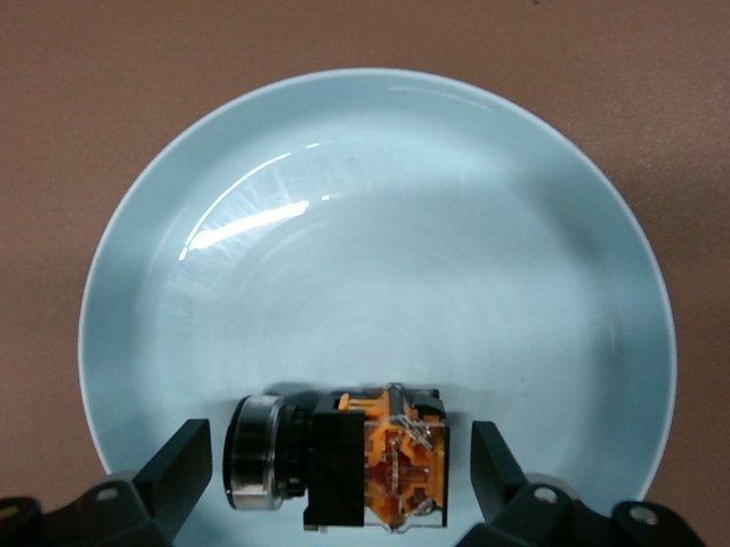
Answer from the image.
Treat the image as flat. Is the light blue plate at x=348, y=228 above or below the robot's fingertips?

above

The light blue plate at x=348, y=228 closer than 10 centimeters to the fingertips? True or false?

true

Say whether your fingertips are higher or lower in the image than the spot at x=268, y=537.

higher

